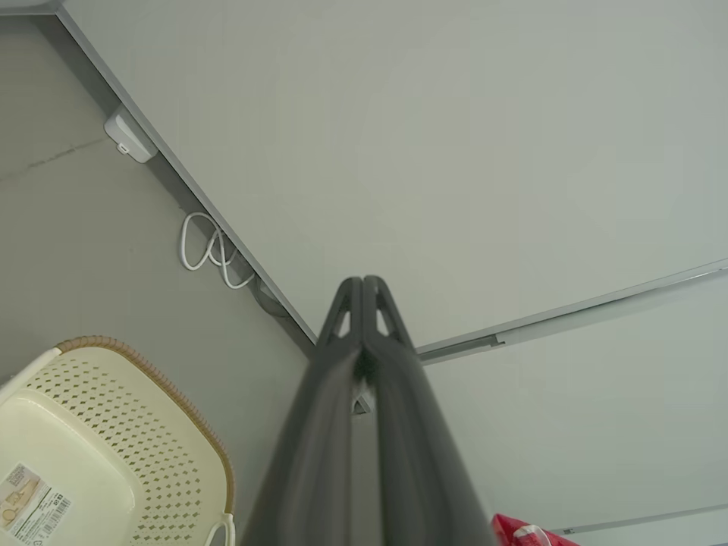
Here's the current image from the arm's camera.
Depth comparison of the basket at [114, 431] and point [577, 474]: the farther is point [577, 474].
The distance between the lens and point [594, 469] is 1.173 metres.
Point [186, 243] appears at a camera distance of 0.758 metres.
Point [541, 431] appears at a camera distance of 1.088 metres.
Along the camera's viewing axis, point [713, 289] is 0.748 metres out.
Looking through the camera, point [93, 487] is about 0.457 metres away.
From the lens, point [42, 432] is about 0.427 metres away.
Straight-line distance, point [577, 474] to the basket at [114, 431]: 1.338 metres.
